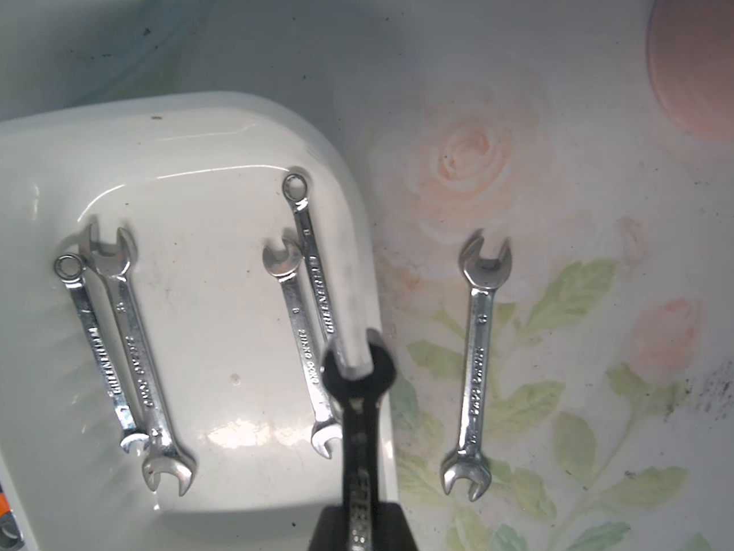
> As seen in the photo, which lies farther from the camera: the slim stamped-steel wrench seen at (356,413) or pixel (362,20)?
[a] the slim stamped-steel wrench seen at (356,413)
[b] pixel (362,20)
[b]
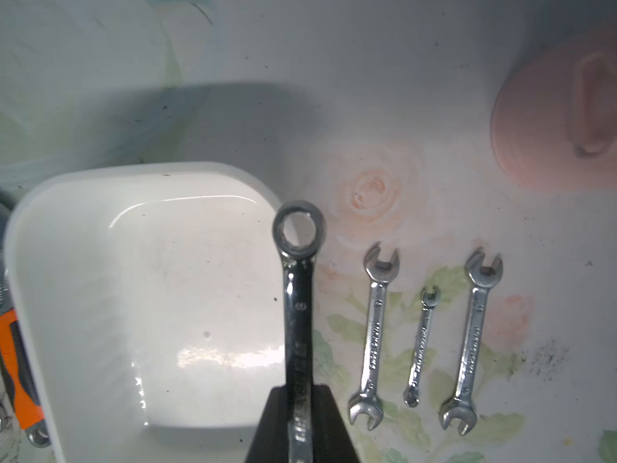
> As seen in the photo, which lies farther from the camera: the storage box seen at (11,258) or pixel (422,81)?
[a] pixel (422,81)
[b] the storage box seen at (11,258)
[a]
